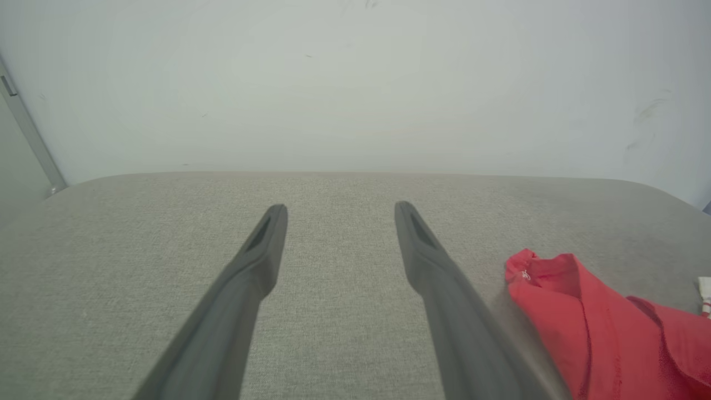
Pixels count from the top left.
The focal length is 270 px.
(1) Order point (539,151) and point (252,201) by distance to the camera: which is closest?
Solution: point (252,201)
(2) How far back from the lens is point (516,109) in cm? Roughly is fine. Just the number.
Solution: 60
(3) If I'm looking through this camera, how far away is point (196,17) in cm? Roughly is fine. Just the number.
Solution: 45
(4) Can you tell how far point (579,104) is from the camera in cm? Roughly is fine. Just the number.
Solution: 61
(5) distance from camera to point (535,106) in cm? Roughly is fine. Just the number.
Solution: 60
